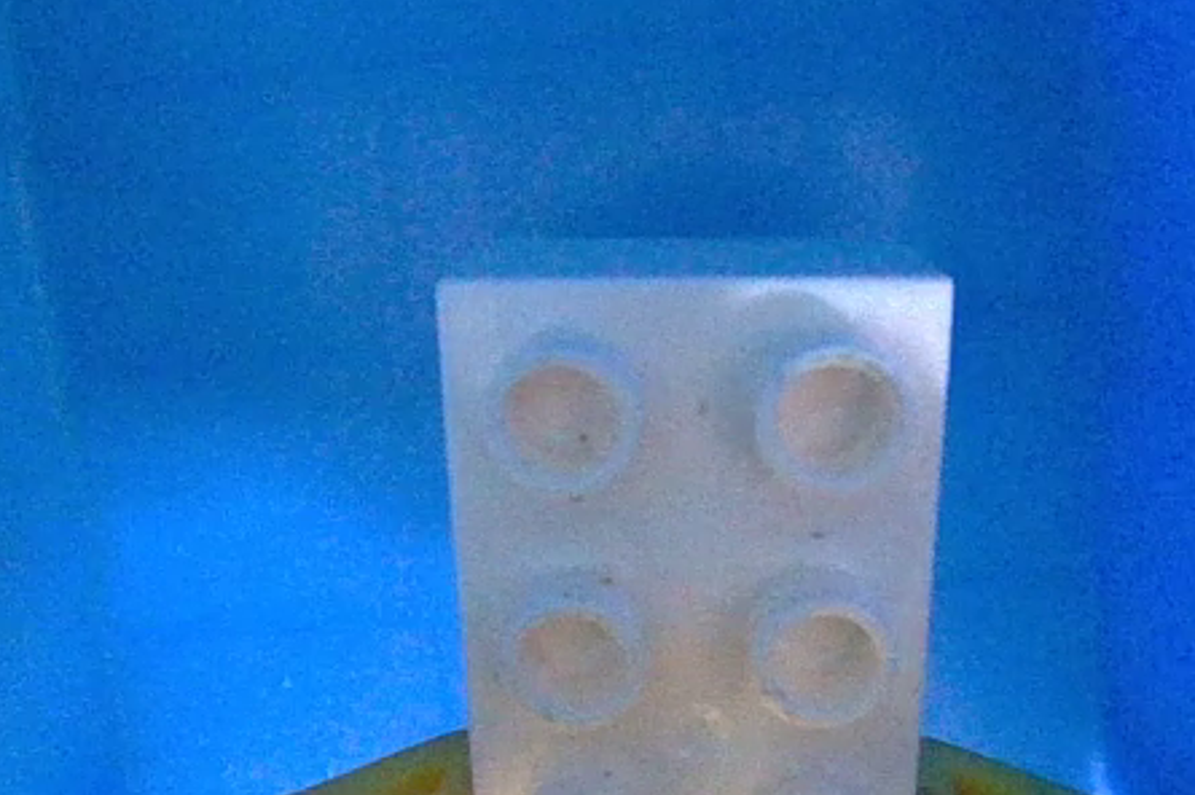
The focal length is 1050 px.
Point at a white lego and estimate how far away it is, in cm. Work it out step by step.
Position in the image: (696, 433)
Edges: (465, 651), (922, 651)
Size in the image = 922 − 465 = 457 px
Real size ≈ 3.1 cm
Depth = focal length × real size / size in the image = 1050 × 3.1 / 457 = 7.1 cm
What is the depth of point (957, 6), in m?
0.120
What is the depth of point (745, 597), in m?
0.070
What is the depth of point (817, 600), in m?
0.067
